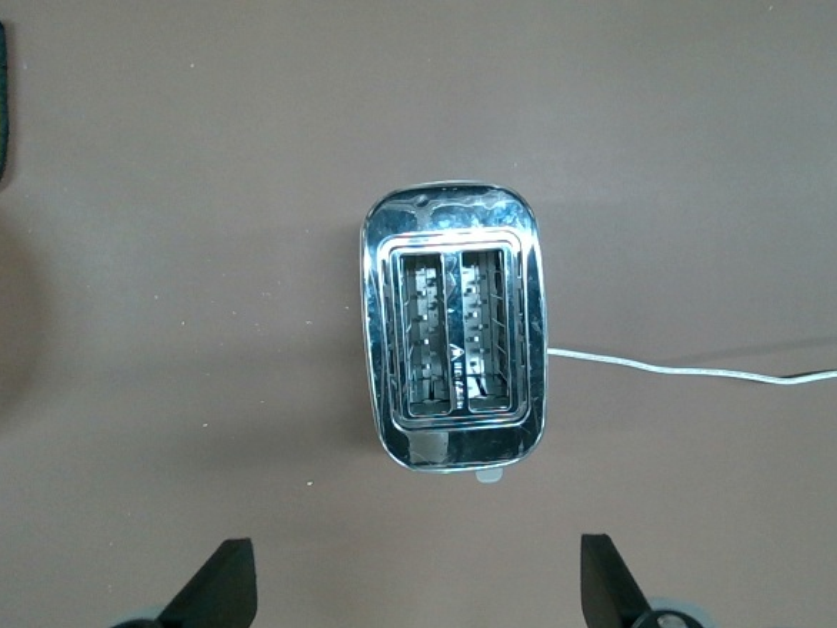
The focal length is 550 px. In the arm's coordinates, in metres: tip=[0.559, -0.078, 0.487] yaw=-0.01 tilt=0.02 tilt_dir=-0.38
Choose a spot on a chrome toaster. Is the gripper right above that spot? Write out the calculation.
Chrome toaster: pixel (452, 344)
Spot straight below the gripper: (432, 356)
Gap right in the image ≈ 0.018 m
Gap up in the image ≈ 0.021 m
Image right, in the arm's axes = (cos(yaw), sin(yaw)) = (cos(-0.01), sin(-0.01)) = (1.000, -0.010)
Image up, in the arm's axes = (-sin(yaw), cos(yaw)) = (0.010, 1.000)
Move = gap right × image right + gap up × image up = 0.018 × (1.000, -0.010) + 0.021 × (0.010, 1.000) = (0.018, 0.021) m
Target = tip + move = (0.559, -0.078) + (0.018, 0.021) = (0.577, -0.057) m
Length of the move = √(0.018² + 0.021²) = 0.028 m
Lined up (within 0.02 m)? 0.028 ≥ 0.02, so no
